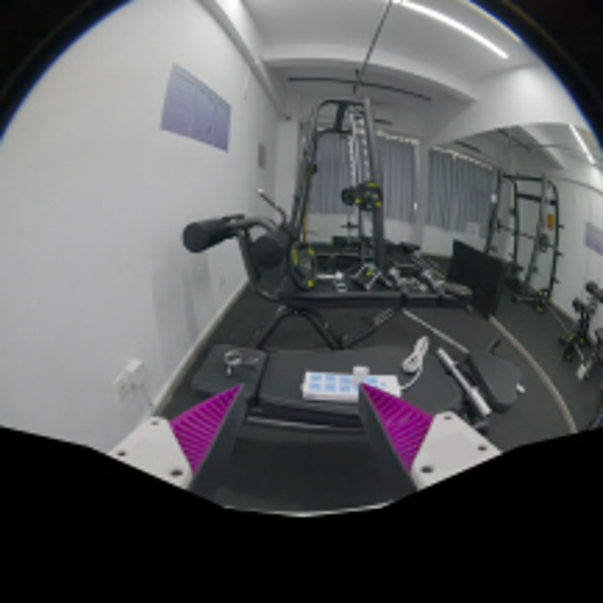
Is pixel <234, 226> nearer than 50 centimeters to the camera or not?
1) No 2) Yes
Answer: 1
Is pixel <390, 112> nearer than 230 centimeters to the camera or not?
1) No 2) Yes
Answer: 1
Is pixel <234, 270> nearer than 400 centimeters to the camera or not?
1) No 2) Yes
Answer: 2
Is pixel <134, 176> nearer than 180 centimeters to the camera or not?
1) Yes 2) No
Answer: 1
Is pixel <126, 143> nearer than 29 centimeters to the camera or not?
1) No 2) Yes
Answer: 1
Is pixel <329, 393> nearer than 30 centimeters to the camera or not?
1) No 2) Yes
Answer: 1
